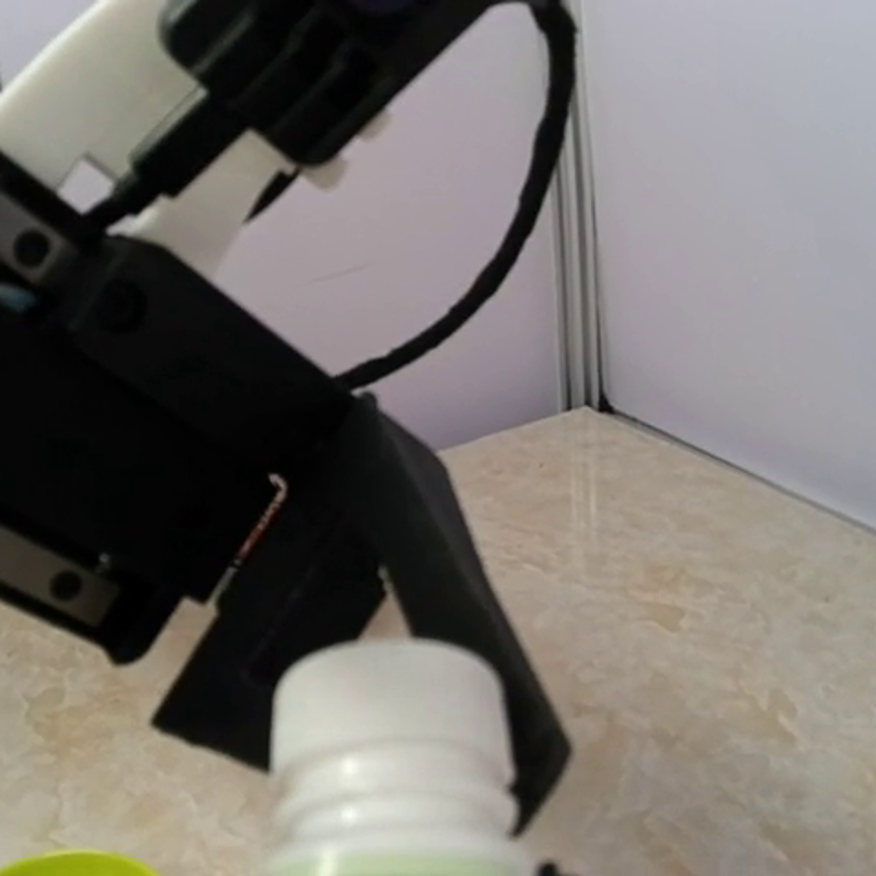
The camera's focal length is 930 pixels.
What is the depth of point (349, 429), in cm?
15.9
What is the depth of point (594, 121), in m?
0.873
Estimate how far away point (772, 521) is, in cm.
68.1
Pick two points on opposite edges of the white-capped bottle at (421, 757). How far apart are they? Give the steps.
Physical span ≈ 2.5 cm
Edge pixels: (271, 757), (513, 757)
Apparent span = 513 - 271 = 242 px
